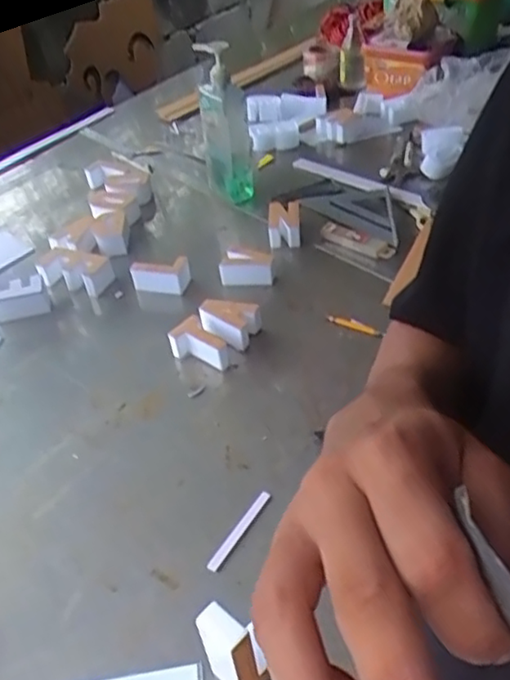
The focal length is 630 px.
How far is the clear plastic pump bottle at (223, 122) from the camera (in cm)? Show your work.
Endpoints: (215, 41), (236, 205)
Actual size ≈ 29.7 cm
Size in the image = √((236 - 215)² + (205 - 41)²) = 165 px
Depth = focal length · actual size / size in the image = 630 · 29.7 / 165 = 113.4 cm
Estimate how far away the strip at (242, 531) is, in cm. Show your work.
Endpoints: (267, 491), (210, 571)
Actual size ≈ 11.0 cm
Size in the image = √((267 - 210)² + (571 - 491)²) = 98 px
Depth = focal length · actual size / size in the image = 630 · 11.0 / 98 = 70.7 cm
